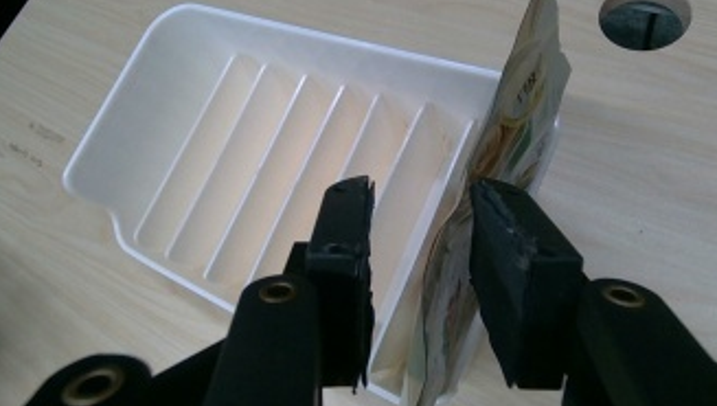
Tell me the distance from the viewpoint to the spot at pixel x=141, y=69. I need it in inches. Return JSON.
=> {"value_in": 10.9}
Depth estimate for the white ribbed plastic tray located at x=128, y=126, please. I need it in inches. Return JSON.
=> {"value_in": 11.0}
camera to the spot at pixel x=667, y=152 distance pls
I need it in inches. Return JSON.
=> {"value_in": 9.8}
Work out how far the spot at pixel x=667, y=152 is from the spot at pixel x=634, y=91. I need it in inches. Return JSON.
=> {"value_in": 1.6}
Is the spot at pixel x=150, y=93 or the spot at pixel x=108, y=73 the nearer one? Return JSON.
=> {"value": "spot at pixel x=150, y=93"}
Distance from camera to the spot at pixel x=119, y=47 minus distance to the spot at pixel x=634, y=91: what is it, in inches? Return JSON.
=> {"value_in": 6.3}
